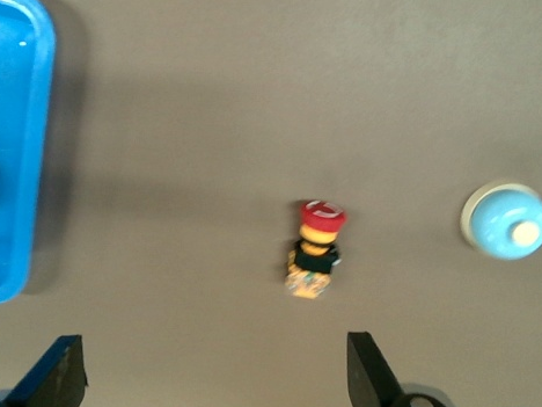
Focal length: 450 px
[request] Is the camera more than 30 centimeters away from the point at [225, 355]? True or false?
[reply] True
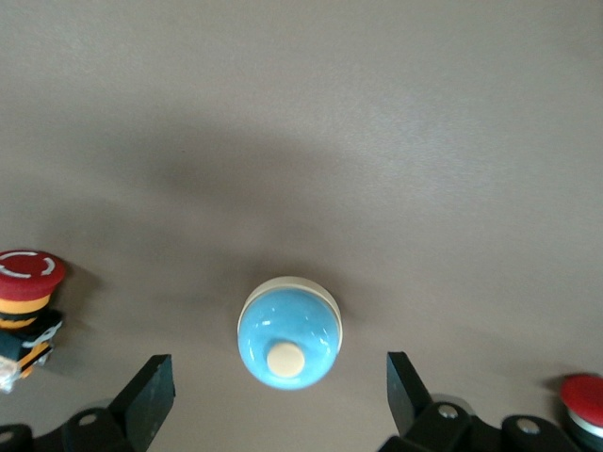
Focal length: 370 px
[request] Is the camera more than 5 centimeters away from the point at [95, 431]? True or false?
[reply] True
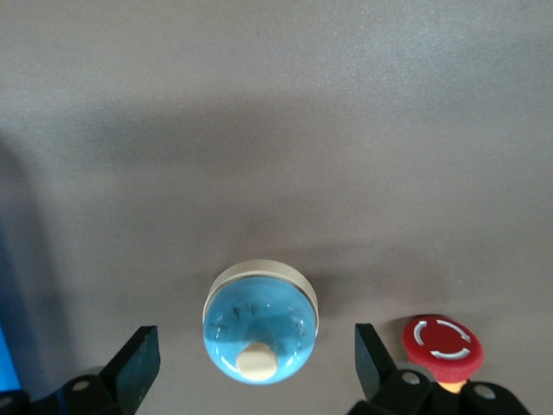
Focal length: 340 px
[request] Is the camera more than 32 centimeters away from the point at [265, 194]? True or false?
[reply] False
